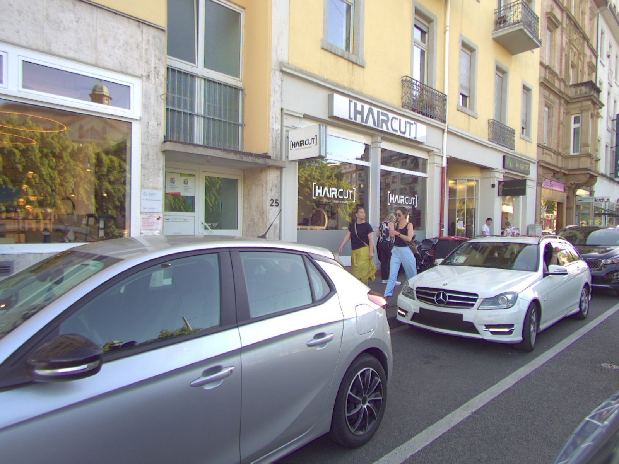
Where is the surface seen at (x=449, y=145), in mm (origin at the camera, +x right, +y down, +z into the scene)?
(4542, -2709, 12748)

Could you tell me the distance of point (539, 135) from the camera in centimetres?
1874

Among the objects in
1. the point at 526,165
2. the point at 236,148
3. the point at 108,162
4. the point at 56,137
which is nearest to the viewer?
the point at 108,162

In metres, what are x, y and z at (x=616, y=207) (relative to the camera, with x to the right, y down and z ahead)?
(23.60, -1.84, 30.98)

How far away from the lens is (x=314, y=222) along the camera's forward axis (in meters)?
14.3

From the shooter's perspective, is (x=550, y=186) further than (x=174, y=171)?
Yes

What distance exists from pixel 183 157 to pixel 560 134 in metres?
21.0

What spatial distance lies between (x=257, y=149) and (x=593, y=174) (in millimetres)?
22857

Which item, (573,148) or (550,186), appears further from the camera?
(573,148)

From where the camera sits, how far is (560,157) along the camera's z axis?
21033 millimetres

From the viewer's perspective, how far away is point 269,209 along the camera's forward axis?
7.68m

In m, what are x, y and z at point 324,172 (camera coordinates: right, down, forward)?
(0.60, -2.40, 16.11)

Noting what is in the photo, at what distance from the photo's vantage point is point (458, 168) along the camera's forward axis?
15715 millimetres

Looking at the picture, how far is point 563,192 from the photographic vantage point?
70.0ft

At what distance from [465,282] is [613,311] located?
429 cm

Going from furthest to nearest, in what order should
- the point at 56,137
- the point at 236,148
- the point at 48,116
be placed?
the point at 56,137 → the point at 236,148 → the point at 48,116

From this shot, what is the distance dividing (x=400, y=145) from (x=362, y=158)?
1.78m

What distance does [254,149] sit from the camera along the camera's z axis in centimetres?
794

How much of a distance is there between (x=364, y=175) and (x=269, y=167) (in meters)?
3.36

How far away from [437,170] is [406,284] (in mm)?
7373

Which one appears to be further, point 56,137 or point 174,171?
point 56,137

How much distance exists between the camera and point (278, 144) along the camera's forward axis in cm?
779

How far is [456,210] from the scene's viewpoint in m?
18.0
